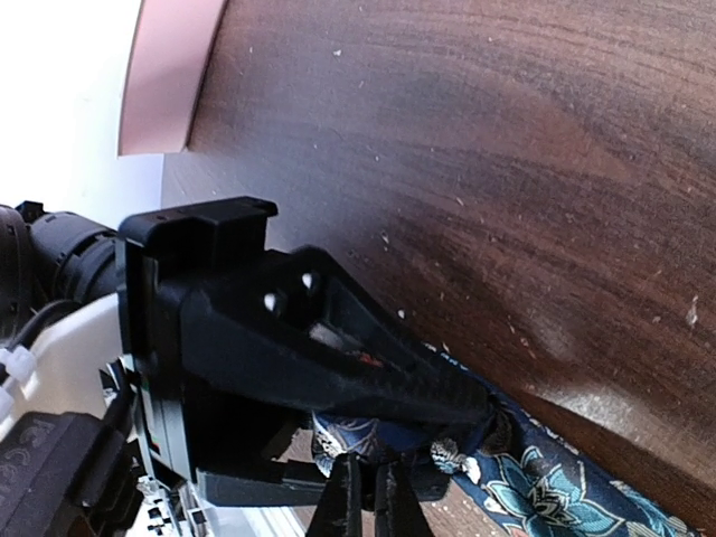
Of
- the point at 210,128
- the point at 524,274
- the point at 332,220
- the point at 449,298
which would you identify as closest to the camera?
the point at 524,274

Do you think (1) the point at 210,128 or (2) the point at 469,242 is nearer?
(2) the point at 469,242

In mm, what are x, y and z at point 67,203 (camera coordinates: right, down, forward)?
(-529, -113, 530)

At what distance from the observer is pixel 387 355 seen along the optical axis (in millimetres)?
112

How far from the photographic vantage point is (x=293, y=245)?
0.193 m

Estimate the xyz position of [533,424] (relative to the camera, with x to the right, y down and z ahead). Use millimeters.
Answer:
(46, 43, 89)

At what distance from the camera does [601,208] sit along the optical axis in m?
0.076

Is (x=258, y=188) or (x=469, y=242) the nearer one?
(x=469, y=242)

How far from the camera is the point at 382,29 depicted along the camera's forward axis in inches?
5.07

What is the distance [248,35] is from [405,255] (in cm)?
22.4

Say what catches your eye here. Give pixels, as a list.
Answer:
- white zip tie (12, 367)

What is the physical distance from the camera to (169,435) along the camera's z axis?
3.72 inches

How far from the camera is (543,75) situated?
83mm

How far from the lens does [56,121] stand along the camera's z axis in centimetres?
45.4

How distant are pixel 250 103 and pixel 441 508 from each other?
256 millimetres

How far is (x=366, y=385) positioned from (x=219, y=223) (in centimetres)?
5.7

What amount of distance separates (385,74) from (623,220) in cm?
9.9

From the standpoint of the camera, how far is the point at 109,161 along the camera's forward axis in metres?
0.546
